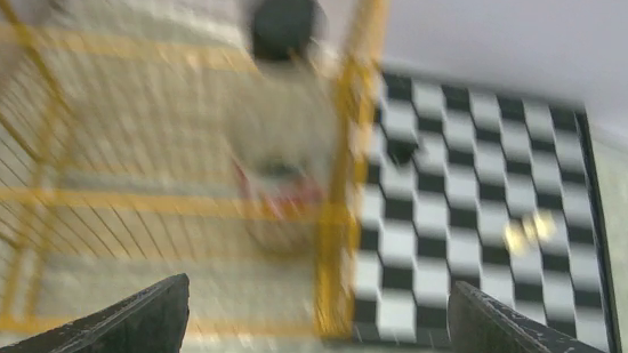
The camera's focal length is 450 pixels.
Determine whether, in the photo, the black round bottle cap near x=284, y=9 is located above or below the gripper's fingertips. above
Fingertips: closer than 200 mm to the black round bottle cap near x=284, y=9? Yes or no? yes
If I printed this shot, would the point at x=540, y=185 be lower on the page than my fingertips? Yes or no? no
